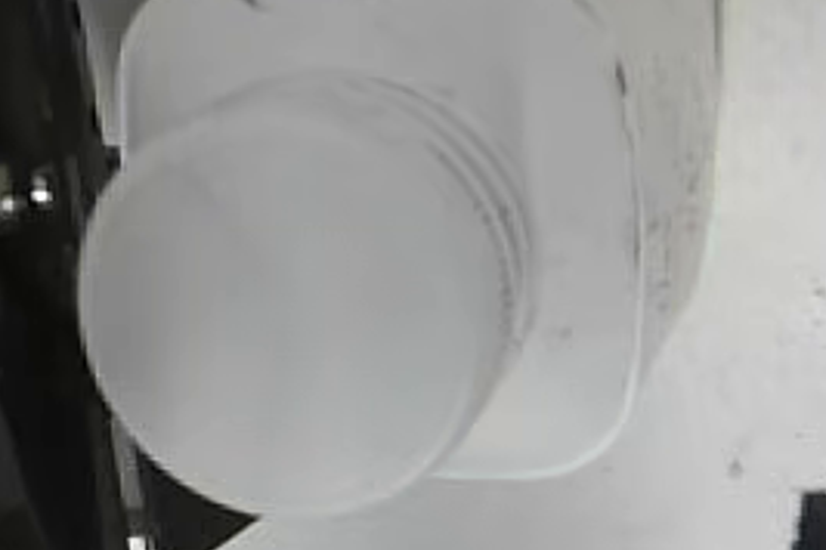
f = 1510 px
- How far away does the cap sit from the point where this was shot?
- 14.3 cm
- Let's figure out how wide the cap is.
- 4.4 cm
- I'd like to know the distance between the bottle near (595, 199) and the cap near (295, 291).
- 3.7 cm
